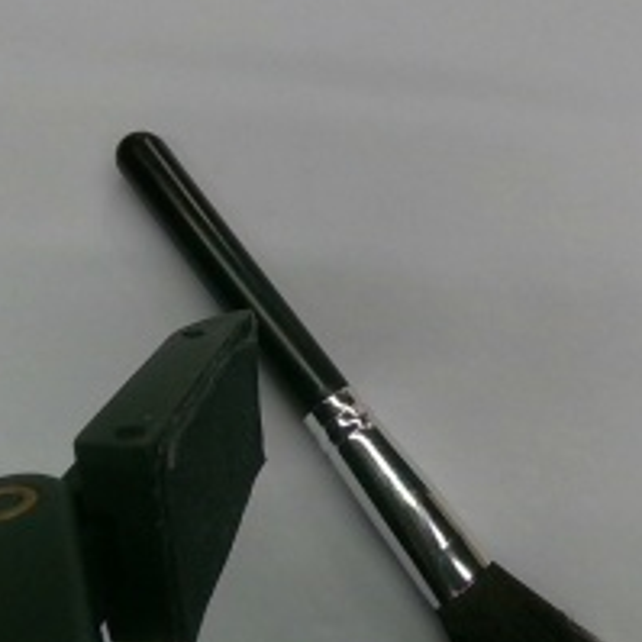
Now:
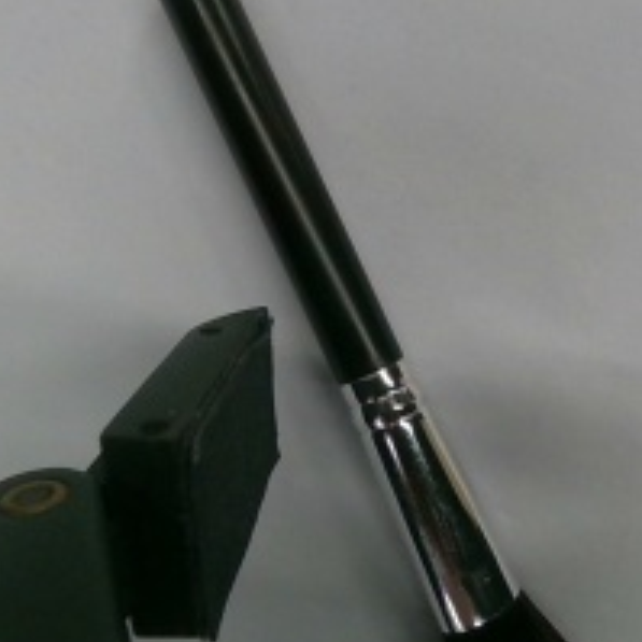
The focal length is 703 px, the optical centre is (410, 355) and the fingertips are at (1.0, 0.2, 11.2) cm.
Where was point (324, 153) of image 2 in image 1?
[262, 258]
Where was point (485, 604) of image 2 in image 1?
[459, 577]
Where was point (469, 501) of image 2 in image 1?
[429, 492]
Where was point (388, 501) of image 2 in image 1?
[364, 507]
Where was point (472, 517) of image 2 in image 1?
[435, 504]
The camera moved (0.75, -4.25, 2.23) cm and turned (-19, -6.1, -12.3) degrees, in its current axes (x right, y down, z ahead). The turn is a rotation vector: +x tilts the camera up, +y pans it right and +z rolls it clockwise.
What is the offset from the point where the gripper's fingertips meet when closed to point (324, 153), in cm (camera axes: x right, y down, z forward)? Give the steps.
Same point in image 1: (262, 258)
Lens distortion: small
Corrected for the turn = (262, 258) rotated by (19, 6.1, 12.3) degrees = (379, -21)
Shift in y = -21 - 153 = -174 px
Pixels from centre = -21 - 355 = -376 px
Depth = (focal length * move down - pixels from centre * move ahead) / shift = (703 * (-4.25) - (-376) * 2.23) / (-174) = (-2987.75 - (-838.48)) / (-174) = -2149.27 / (-174) = 12.4 cm
Right of the camera = (x - centre x) * depth / focal length = (324 - 410) * 12.4 / 703 = -1.5 cm
Down from the camera = (y - centre y) * depth / focal length = (153 - 355) * 12.4 / 703 = -3.6 cm
Offset = (right, down, depth) - fingertips = (-1.5, -3.6, 12.4) - (1.0, 0.2, 11.2) = (-2.5, -3.8, 1.2) cm
Is that point where the fingertips would close? no
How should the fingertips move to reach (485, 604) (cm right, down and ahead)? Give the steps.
Same point in image 1: (459, 577)
Lens distortion: small
Corrected for the turn = (459, 577) rotated by (19, 6.1, 12.3) degrees = (509, 352)
Shift in y = 352 - 604 = -252 px
Pixels from centre = 352 - 355 = -3 px
Depth = (focal length * move down - pixels from centre * move ahead) / shift = (703 * (-4.25) - (-3) * 2.23) / (-252) = (-2987.75 - (-6.69)) / (-252) = -2981.06 / (-252) = 11.8 cm
Right of the camera = (x - centre x) * depth / focal length = (485 - 410) * 11.8 / 703 = 1.3 cm
Down from the camera = (y - centre y) * depth / focal length = (604 - 355) * 11.8 / 703 = 4.2 cm
Offset = (right, down, depth) - fingertips = (1.3, 4.2, 11.8) - (1.0, 0.2, 11.2) = (0.3, 4.0, 0.6) cm
Is that point where the fingertips would close? no
